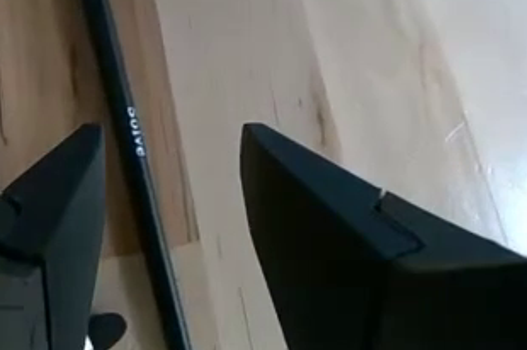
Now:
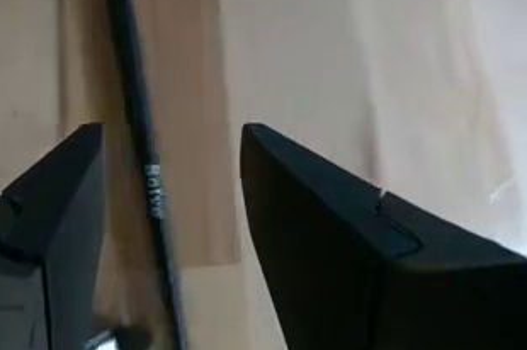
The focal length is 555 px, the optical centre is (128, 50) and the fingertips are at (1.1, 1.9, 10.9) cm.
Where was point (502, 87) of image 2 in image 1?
[446, 30]
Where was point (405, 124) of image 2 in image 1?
[352, 78]
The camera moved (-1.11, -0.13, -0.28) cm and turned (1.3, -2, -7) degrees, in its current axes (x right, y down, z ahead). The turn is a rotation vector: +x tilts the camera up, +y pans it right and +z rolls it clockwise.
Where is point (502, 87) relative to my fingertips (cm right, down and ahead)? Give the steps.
Same point in image 1: (446, 30)
Lens distortion: small
With the camera's turn undone = (446, 30) rotated by (-1.3, 2, 7) degrees = (472, 83)
Parallax in x = 472 - 502 = -30 px
Pixels from centre = 472 - 128 = 344 px
Depth = (focal length × move right - pixels from centre × move ahead) / parallax = (555 × (-1.11) - 344 × (-0.28)) / (-30) = (-616.05 - (-96.32)) / (-30) = -519.73 / (-30) = 17.3 cm
Right of the camera = (x - centre x) × depth / focal length = (502 - 128) × 17.3 / 555 = 11.7 cm
Down from the camera = (y - centre y) × depth / focal length = (87 - 50) × 17.3 / 555 = 1.2 cm
Offset = (right, down, depth) - fingertips = (11.7, 1.2, 17.3) - (1.1, 1.9, 10.9) = (10.6, -0.7, 6.4) cm
Would closing now pinch that exact spot? no
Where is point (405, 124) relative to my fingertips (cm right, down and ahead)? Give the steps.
Same point in image 1: (352, 78)
Lens distortion: small
With the camera's turn undone = (352, 78) rotated by (-1.3, 2, 7) degrees = (369, 120)
Parallax in x = 369 - 405 = -36 px
Pixels from centre = 369 - 128 = 241 px
Depth = (focal length × move right - pixels from centre × move ahead) / parallax = (555 × (-1.11) - 241 × (-0.28)) / (-36) = (-616.05 - (-67.48)) / (-36) = -548.57 / (-36) = 15.2 cm
Right of the camera = (x - centre x) × depth / focal length = (405 - 128) × 15.2 / 555 = 7.6 cm
Down from the camera = (y - centre y) × depth / focal length = (124 - 50) × 15.2 / 555 = 2.0 cm
Offset = (right, down, depth) - fingertips = (7.6, 2.0, 15.2) - (1.1, 1.9, 10.9) = (6.5, 0.1, 4.3) cm
Would closing now pinch that exact spot? no
